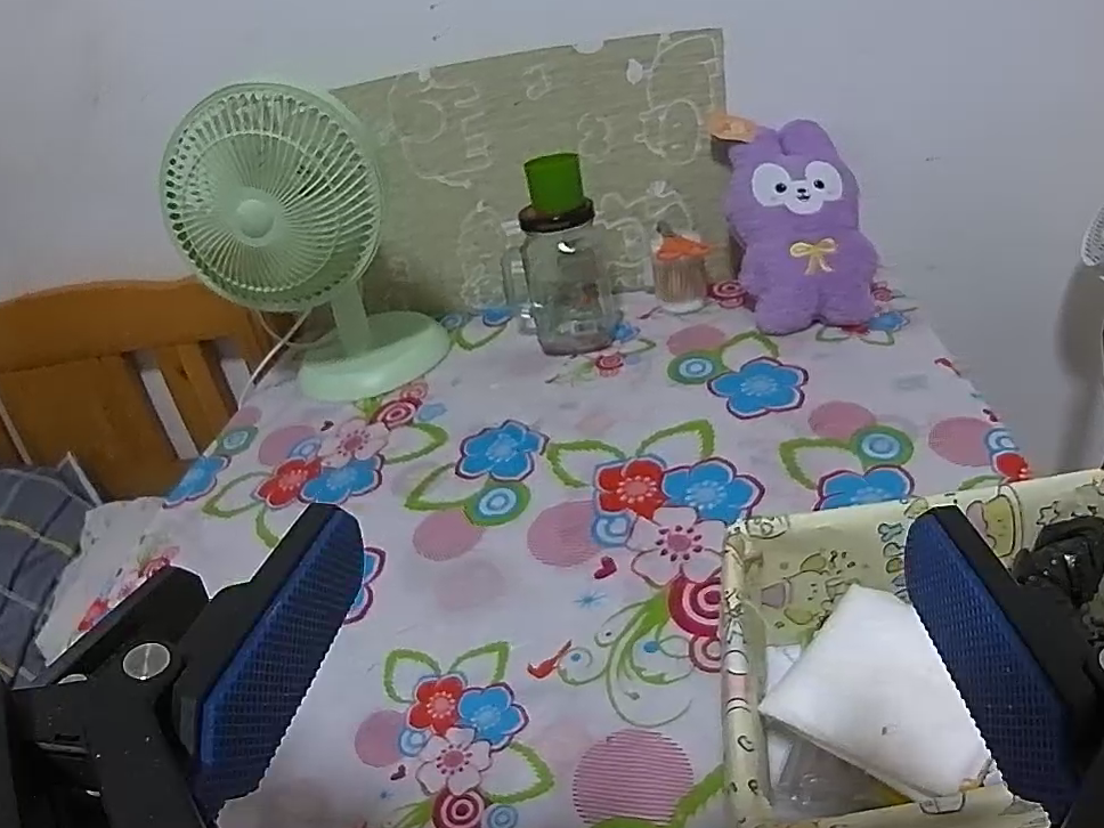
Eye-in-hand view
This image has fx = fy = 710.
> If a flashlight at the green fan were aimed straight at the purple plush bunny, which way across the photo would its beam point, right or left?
right
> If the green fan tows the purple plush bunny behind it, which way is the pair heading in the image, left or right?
left
